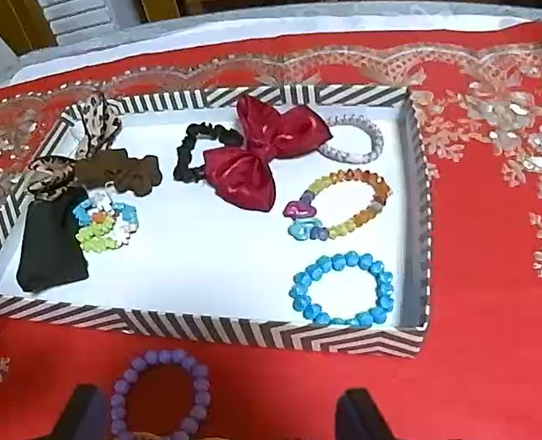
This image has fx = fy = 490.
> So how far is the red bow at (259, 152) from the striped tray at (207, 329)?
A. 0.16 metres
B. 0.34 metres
A. 0.16 metres
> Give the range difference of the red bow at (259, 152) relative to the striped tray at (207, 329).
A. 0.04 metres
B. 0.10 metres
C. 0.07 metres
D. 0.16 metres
B. 0.10 metres
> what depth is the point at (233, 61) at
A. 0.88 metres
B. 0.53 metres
B. 0.53 metres
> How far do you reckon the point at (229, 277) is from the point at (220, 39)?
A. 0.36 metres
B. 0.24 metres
A. 0.36 metres
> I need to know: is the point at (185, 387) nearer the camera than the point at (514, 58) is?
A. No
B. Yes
B. Yes
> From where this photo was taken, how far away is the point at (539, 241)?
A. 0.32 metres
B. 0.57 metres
A. 0.32 metres
